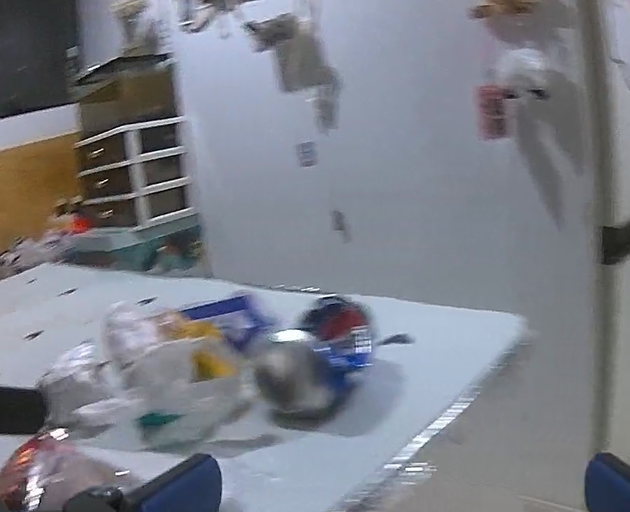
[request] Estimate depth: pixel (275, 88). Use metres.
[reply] 1.35 meters.
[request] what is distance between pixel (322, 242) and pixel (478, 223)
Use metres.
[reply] 0.43 meters.
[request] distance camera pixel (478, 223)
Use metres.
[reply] 1.07 meters.
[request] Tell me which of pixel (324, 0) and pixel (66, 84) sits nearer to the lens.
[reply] Pixel (324, 0).
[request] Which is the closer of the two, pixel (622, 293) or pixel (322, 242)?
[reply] Pixel (622, 293).
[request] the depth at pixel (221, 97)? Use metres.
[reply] 1.50 meters.
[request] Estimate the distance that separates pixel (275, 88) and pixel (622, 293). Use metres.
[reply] 0.92 meters.
